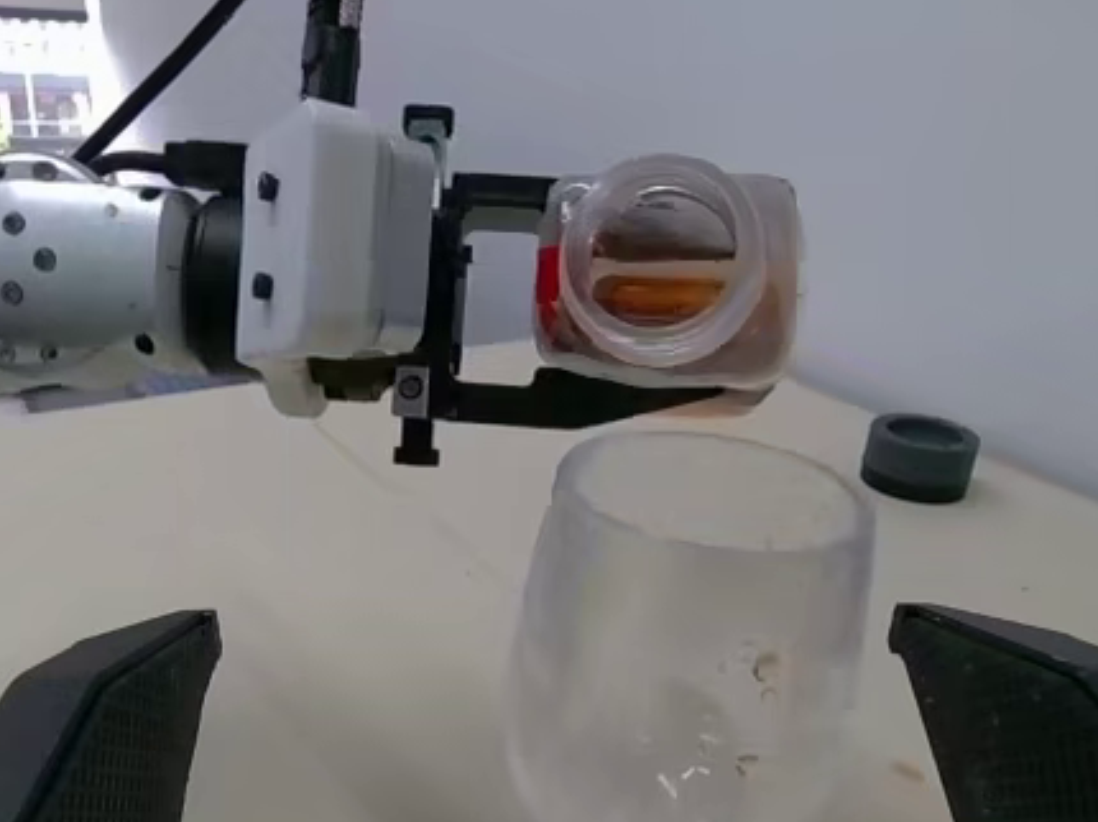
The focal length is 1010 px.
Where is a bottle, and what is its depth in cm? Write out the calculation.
Pixel: (665, 254)
Edges: (540, 263), (800, 279)
Apparent size = sqrt((800 - 540)^2 + (279 - 263)^2) = 260 px
Physical size: about 5.2 cm
Distance from the camera = focal length * physical size / apparent size = 1010 * 5.2 / 260 = 20.2 cm
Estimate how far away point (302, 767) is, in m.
0.368
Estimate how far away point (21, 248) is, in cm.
25.0
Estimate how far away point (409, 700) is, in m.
0.408
